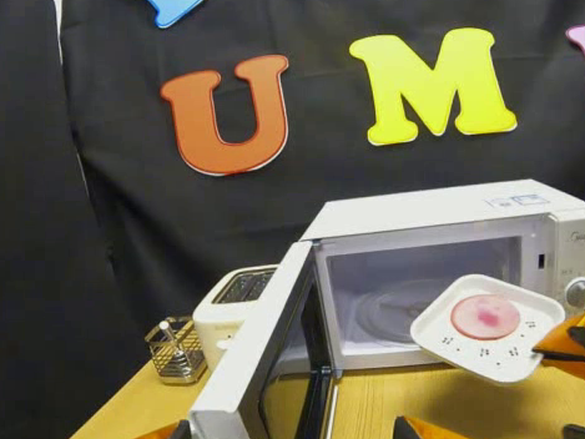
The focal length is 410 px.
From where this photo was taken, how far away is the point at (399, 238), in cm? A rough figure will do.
About 49 cm.
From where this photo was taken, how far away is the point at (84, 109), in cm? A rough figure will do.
About 85 cm.
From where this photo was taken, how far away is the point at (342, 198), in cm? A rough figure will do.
About 90 cm.
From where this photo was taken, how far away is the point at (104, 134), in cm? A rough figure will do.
About 87 cm.
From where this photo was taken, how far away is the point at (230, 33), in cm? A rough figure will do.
About 86 cm.
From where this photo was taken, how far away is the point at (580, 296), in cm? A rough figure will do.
About 43 cm.
